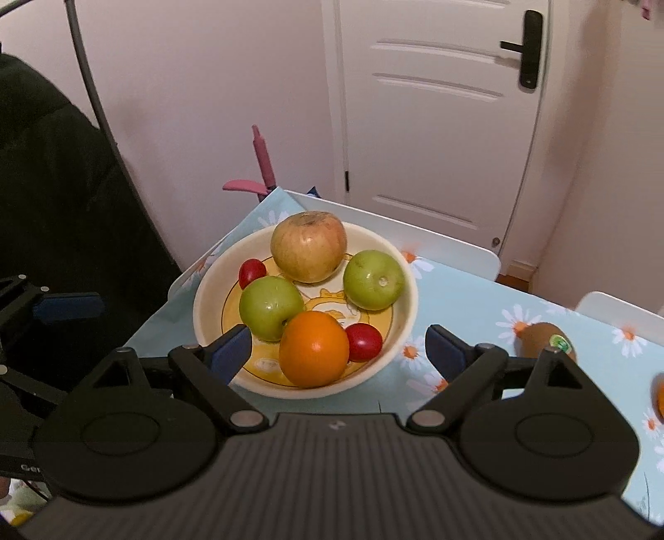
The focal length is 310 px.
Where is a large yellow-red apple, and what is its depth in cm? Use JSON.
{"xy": [308, 245], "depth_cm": 27.1}
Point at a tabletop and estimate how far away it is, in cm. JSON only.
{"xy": [464, 290], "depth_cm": 29.6}
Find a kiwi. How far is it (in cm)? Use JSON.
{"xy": [545, 337], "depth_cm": 21.0}
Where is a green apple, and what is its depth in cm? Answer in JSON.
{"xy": [272, 306], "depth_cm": 23.7}
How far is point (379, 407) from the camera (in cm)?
22.1
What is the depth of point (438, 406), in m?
0.061
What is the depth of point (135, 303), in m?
0.520
